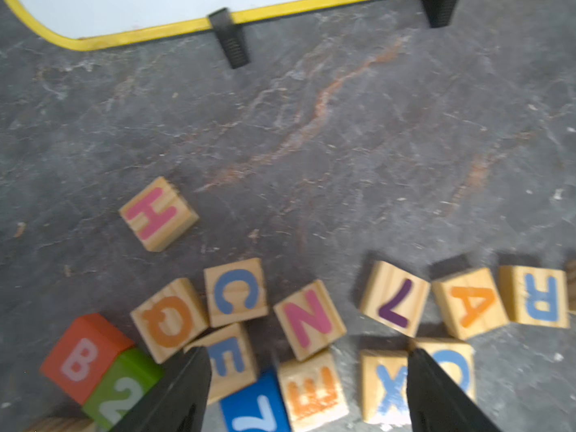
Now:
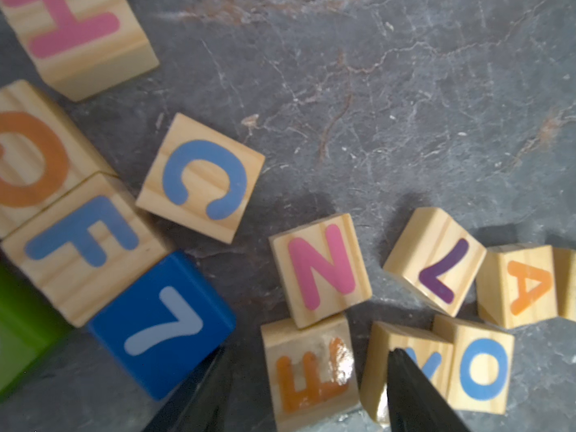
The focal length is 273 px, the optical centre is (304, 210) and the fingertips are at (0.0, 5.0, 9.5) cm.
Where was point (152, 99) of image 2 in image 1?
[197, 238]
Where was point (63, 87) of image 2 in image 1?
[155, 249]
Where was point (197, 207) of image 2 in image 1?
[239, 307]
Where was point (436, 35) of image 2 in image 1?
[366, 140]
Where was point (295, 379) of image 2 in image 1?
[300, 396]
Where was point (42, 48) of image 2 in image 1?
[145, 234]
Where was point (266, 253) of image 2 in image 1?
[277, 315]
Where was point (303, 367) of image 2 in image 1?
[305, 388]
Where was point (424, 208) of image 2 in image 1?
[378, 261]
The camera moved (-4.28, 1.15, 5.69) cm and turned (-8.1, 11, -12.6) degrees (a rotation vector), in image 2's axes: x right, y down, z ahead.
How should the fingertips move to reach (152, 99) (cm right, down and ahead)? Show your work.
In image 1: (197, 238)
Lens distortion: small, but non-square pixels can throw off triangulation
Depth by eye ≈ 9.5 cm
Right of the camera ≈ -5.3 cm
Down from the camera ≈ -3.7 cm
From the fingertips = (right, down, depth) - fingertips = (-5.3, -3.7, 9.5) - (0.0, 5.0, 9.5) = (-5.3, -8.7, 0.0) cm
Would the fingertips close on that exact spot? no
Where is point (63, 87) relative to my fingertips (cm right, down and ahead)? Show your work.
In image 1: (155, 249)
Lens distortion: small, but non-square pixels can throw off triangulation
Depth by eye ≈ 8.0 cm
Right of the camera ≈ -7.1 cm
Down from the camera ≈ -3.4 cm
From the fingertips = (right, down, depth) - fingertips = (-7.1, -3.4, 8.0) - (0.0, 5.0, 9.5) = (-7.1, -8.4, -1.5) cm
Would the fingertips close on that exact spot? no
